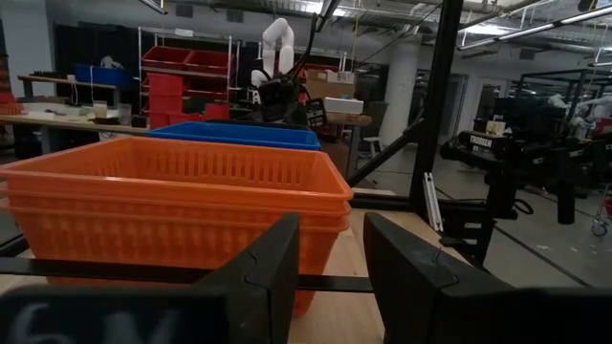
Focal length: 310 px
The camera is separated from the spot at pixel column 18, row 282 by 36.0 centimetres.
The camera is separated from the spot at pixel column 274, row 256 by 7.1 centimetres.
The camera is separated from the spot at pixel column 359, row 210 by 77.5 centimetres.
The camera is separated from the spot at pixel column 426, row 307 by 6.4 centimetres.
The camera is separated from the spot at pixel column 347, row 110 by 233.8 centimetres.
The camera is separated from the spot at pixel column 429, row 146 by 75.6 centimetres.
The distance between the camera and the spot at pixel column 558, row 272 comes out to 235.4 centimetres.
